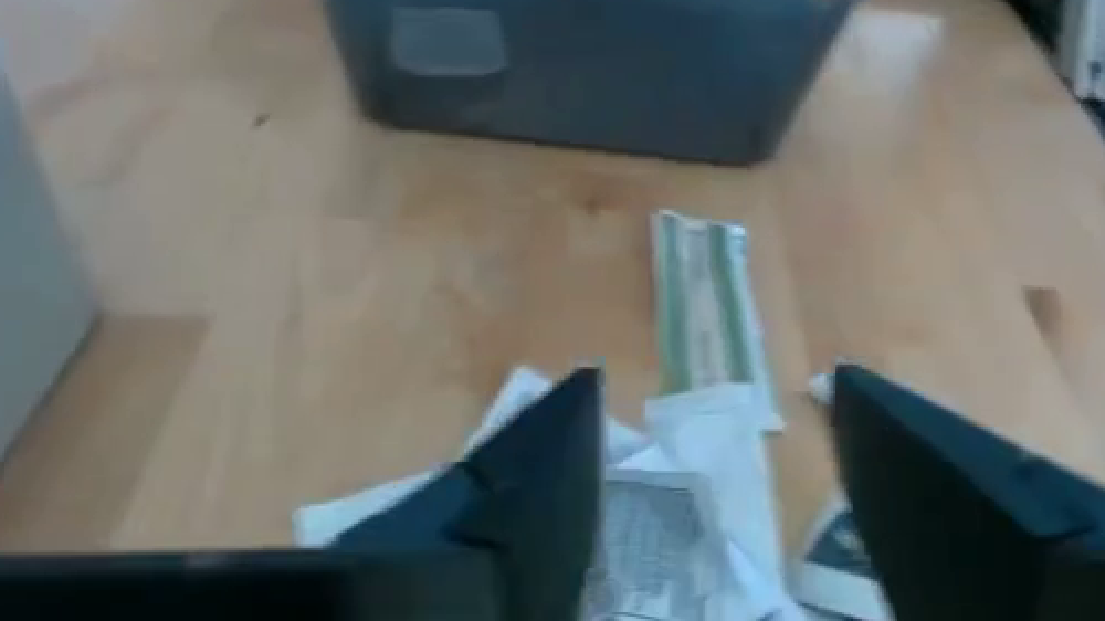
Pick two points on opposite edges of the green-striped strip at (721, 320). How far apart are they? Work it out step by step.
Real span ~ 3.3 cm
Opposite edges: (659, 325), (756, 318)
Apparent span = sqrt((756 - 659)**2 + (325 - 318)**2) = 97 px
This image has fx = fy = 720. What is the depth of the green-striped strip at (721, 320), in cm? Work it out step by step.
Distance from the camera = focal length * real span / apparent span = 720 * 3.3 / 97 = 24.5 cm
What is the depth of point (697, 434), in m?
0.21
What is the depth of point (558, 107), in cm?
27.2
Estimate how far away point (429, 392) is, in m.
0.21
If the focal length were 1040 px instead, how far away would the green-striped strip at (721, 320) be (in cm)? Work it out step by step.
Distance from the camera = focal length * real span / apparent span = 1040 * 3.3 / 97 = 35.4 cm
